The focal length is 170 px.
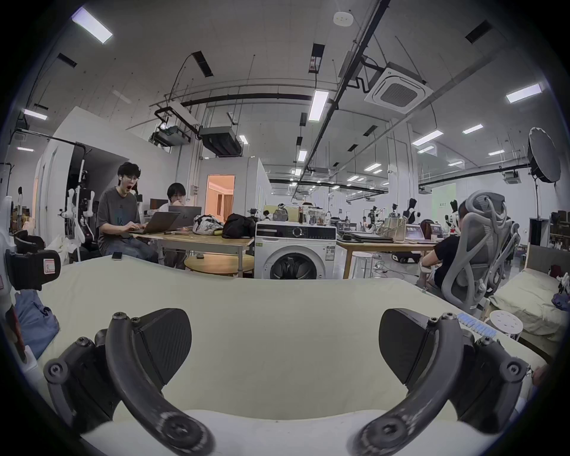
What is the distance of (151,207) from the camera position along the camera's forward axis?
12.881ft

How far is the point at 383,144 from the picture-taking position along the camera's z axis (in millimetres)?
5983

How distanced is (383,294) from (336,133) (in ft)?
26.757

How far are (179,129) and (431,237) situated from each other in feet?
21.289

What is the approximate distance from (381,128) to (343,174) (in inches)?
119.18

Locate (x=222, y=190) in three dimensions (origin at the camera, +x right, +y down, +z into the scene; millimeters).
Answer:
(-2445, -1491, 6231)

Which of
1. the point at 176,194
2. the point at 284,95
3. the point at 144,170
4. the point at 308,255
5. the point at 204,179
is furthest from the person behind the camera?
the point at 204,179

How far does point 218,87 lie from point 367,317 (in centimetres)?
530.0

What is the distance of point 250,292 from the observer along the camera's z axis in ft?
2.283

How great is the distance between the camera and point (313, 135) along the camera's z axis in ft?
24.274

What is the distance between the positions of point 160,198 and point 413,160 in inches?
367.57

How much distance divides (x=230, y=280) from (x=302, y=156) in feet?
22.291

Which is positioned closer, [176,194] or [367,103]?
[176,194]

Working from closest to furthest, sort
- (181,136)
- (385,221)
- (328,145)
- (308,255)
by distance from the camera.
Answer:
1. (308,255)
2. (385,221)
3. (181,136)
4. (328,145)

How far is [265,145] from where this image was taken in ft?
25.700

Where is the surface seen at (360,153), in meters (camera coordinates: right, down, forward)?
(3.685, -3.629, 7.190)

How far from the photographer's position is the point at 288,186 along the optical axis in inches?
313.64

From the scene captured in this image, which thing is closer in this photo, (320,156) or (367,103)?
(367,103)

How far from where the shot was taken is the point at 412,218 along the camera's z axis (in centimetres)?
320.0

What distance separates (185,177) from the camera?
5.171 metres

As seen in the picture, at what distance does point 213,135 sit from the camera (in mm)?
4366

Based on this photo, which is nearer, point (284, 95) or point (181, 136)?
point (284, 95)

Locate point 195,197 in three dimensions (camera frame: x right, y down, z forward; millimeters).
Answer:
(-3356, -1149, 5715)
